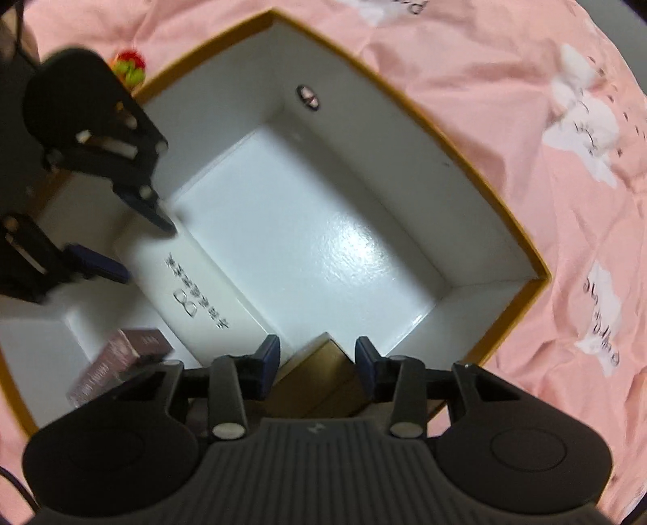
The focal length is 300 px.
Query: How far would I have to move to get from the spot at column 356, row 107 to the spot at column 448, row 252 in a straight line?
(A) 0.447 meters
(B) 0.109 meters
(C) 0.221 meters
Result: (B) 0.109 meters
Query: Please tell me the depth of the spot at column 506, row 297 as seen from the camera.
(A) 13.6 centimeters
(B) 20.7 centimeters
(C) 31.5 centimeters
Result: (A) 13.6 centimeters
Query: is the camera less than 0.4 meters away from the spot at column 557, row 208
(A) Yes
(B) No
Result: (A) Yes
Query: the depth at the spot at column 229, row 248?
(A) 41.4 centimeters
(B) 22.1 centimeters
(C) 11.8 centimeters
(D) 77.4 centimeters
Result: (B) 22.1 centimeters
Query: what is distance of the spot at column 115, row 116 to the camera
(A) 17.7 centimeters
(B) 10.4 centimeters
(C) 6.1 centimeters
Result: (B) 10.4 centimeters
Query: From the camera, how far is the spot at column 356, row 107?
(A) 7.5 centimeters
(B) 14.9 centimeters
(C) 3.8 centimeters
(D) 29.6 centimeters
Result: (B) 14.9 centimeters
